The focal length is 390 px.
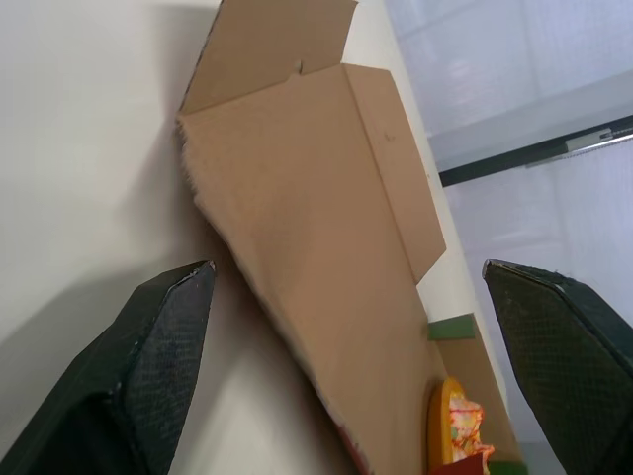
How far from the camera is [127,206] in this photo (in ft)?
0.336

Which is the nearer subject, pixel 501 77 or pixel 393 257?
pixel 393 257

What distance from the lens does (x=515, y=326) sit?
0.088 meters

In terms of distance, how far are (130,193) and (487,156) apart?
0.831 metres

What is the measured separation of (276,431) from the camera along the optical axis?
0.128 meters

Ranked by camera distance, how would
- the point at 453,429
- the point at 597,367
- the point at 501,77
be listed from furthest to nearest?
the point at 501,77 > the point at 453,429 > the point at 597,367

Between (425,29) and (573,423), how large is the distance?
782 millimetres

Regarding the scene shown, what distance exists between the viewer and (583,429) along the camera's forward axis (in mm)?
67

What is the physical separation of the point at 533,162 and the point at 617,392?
836mm

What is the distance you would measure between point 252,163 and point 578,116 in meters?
0.818

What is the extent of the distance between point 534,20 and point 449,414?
70.0 cm

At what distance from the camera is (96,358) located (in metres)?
0.061

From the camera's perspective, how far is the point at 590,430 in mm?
65

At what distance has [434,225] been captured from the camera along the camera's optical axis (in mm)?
350

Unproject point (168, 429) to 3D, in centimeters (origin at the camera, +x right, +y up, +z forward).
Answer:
(-2.7, -3.4, 7.0)

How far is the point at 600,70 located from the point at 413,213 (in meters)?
0.619

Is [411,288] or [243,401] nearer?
[243,401]

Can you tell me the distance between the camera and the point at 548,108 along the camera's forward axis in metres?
0.747

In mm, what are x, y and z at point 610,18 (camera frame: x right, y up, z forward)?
(491, 373, 659)

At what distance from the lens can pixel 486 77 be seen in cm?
74.0

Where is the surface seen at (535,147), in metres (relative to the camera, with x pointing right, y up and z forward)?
(0.431, 0.182, 0.778)

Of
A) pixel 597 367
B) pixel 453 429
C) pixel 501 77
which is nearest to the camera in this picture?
pixel 597 367

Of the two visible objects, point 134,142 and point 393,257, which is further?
point 393,257
